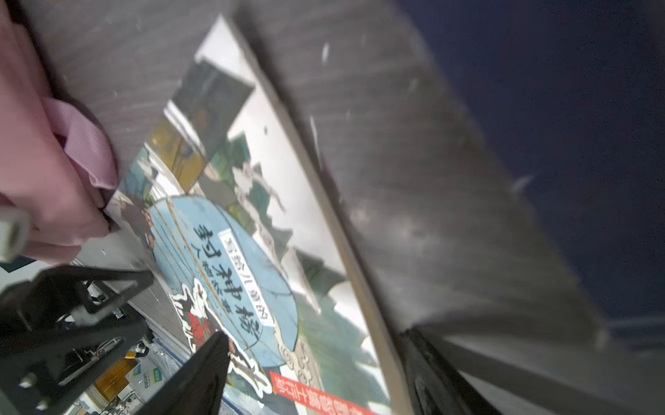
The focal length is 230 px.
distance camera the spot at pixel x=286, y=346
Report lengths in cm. The spot at pixel x=286, y=346 is at a depth of 14.1 cm.
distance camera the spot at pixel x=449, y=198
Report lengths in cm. The spot at pixel x=449, y=198 is at a depth of 6.3 cm.
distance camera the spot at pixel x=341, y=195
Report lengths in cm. The spot at pixel x=341, y=195 is at a depth of 8.0 cm.
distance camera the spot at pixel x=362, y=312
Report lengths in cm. The spot at pixel x=362, y=312 is at a depth of 9.5 cm.
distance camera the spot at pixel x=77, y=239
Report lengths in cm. The spot at pixel x=77, y=239 is at a depth of 21.5 cm.
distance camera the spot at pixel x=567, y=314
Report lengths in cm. The spot at pixel x=567, y=314 is at a depth of 5.9 cm.
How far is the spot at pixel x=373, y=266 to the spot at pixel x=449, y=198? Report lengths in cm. The 3D distance between the spot at pixel x=373, y=266 and the spot at pixel x=449, y=198 comes to 3.7 cm.
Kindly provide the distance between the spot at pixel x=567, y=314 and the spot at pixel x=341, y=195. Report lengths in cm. The estimated distance from the spot at pixel x=341, y=195 to the spot at pixel x=567, y=314 is 6.7 cm.
